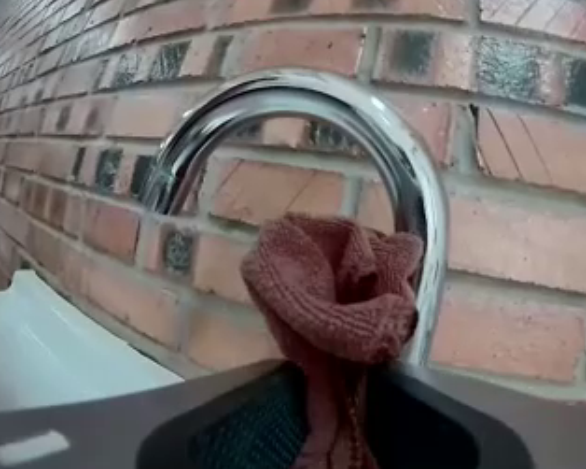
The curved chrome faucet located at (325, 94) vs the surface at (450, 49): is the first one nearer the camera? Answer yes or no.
yes
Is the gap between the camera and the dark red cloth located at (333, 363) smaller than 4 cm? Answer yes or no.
no
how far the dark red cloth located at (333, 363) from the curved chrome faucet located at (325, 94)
10.1 cm
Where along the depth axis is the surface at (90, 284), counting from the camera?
30.2 cm
